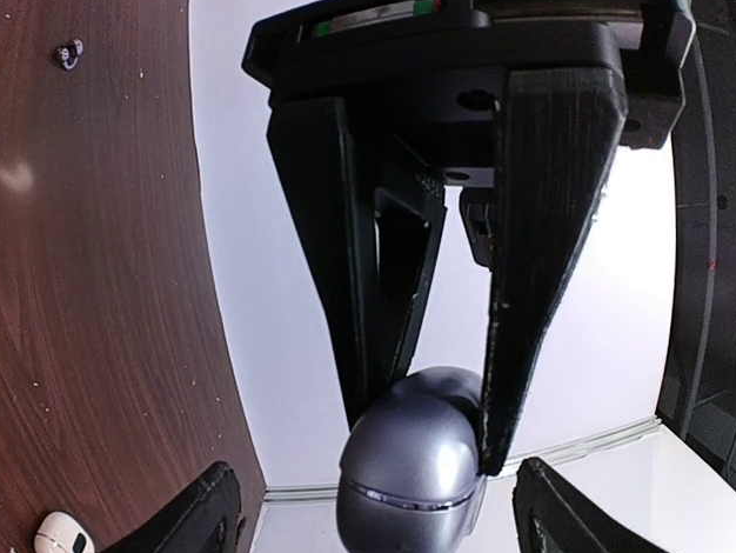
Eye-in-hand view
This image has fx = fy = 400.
[request] What's the distance to point (x=243, y=20) from the camera position?
A. 22.4 inches
B. 12.2 inches
C. 75.7 inches
D. 41.2 inches
[reply] A
[request] Is point (x=569, y=530) or point (x=707, y=275) the nearer one?
A. point (x=569, y=530)
B. point (x=707, y=275)
[reply] A
[request] Depth-wise, point (x=100, y=377) or point (x=278, y=540): which comes first?
A. point (x=100, y=377)
B. point (x=278, y=540)
[reply] A
[request] What's the camera depth reading for point (x=194, y=113)?
A. 23.3 inches
B. 48.7 inches
C. 33.7 inches
D. 70.4 inches
[reply] A
[request] What distance separates point (x=194, y=113) from point (x=100, y=377)?
A. 18.6 inches
B. 80.9 inches
C. 8.9 inches
D. 38.8 inches
[reply] A
[request] Depth estimate for point (x=601, y=480), please.
A. 12.5 inches
B. 55.9 inches
C. 26.4 inches
[reply] C
[request] Give me the direct distance from point (x=278, y=540) to point (x=601, y=480).
A. 56.9 inches
B. 26.4 inches
[reply] B
